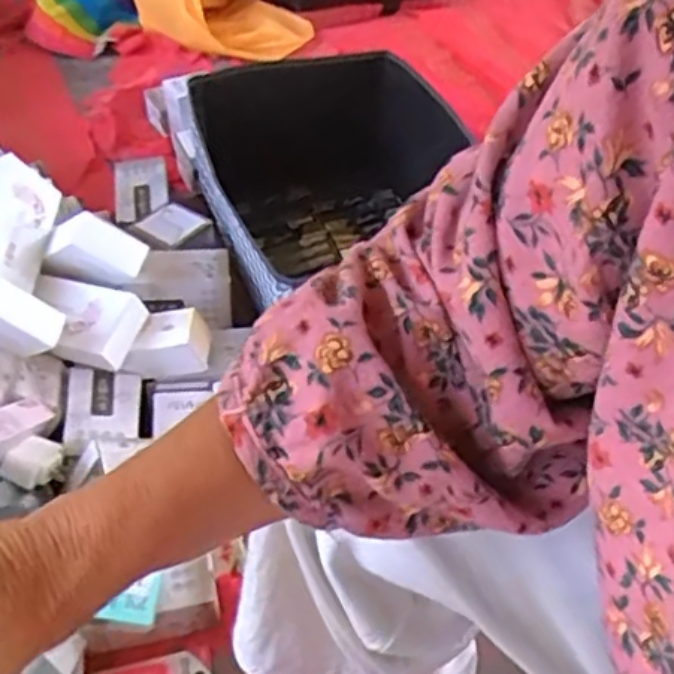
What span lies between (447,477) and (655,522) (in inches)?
3.05

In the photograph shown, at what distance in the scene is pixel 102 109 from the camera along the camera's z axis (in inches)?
52.19

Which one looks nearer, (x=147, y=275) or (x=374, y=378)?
(x=374, y=378)

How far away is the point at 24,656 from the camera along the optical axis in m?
0.260

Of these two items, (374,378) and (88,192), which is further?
(88,192)

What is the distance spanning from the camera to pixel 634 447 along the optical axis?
0.280 m

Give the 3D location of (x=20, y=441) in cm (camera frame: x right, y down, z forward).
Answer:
(-27.6, 9.1, 74.9)

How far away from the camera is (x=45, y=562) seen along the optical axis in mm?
268

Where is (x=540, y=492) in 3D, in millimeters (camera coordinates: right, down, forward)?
(90, 69, 360)

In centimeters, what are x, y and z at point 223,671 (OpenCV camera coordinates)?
(-9.9, 29.4, 73.9)

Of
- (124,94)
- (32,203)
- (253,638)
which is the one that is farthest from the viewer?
(124,94)

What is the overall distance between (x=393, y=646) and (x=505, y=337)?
0.253 m

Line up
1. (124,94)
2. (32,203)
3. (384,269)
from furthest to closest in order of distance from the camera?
(124,94)
(32,203)
(384,269)

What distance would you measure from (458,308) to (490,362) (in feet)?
0.077

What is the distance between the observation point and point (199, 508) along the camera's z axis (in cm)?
29.6

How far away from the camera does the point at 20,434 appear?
2.430 feet

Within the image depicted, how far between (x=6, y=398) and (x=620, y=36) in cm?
71.0

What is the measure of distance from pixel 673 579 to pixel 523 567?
125 mm

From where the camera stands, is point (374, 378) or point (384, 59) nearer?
point (374, 378)

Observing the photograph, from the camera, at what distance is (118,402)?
855 millimetres

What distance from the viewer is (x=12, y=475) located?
751 millimetres

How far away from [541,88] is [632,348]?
10.8 cm

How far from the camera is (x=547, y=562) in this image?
0.388m
